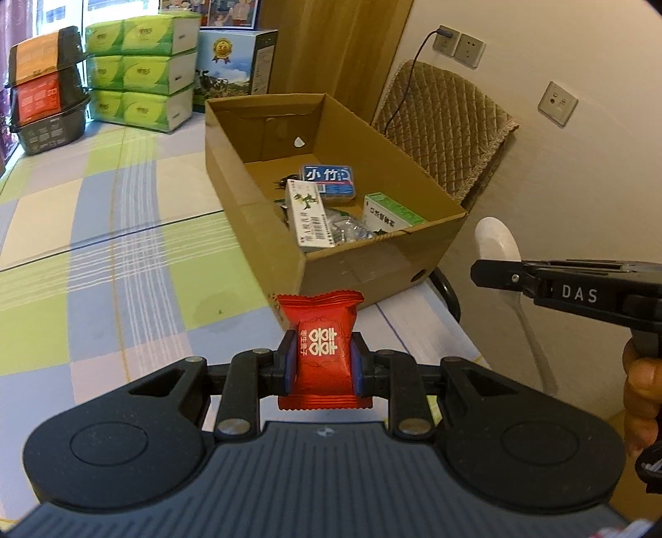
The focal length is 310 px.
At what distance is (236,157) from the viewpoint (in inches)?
11.80

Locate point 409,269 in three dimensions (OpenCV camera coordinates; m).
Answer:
(0.097, 0.006, 0.349)

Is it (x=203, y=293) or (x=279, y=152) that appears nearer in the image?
(x=203, y=293)

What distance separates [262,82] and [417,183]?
18.49 inches

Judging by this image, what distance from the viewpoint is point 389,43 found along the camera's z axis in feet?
2.630

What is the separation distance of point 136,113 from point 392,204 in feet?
1.778

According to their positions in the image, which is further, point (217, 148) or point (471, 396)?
point (217, 148)

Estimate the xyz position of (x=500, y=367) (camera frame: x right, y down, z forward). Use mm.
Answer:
(573, 338, 855)

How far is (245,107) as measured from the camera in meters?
0.425

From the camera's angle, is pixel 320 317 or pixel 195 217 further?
pixel 195 217

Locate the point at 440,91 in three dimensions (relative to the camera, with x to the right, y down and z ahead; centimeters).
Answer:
(31.9, -47.9, 72.2)

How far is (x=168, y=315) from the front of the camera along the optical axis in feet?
1.001

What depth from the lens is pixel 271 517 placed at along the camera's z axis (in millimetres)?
36

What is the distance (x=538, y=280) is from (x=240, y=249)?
34.1 cm

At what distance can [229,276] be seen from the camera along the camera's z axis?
1.177 feet

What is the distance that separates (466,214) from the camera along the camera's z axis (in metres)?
0.323

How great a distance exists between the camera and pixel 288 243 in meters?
0.242

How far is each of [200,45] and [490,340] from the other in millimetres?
1129

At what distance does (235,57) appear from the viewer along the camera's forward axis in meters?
0.507

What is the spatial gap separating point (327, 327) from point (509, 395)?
0.304 ft

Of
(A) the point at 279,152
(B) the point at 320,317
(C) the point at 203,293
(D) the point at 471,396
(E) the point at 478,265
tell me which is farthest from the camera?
(A) the point at 279,152

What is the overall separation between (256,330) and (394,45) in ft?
3.217

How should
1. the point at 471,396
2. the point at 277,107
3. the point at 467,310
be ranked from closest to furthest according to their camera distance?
1. the point at 471,396
2. the point at 277,107
3. the point at 467,310
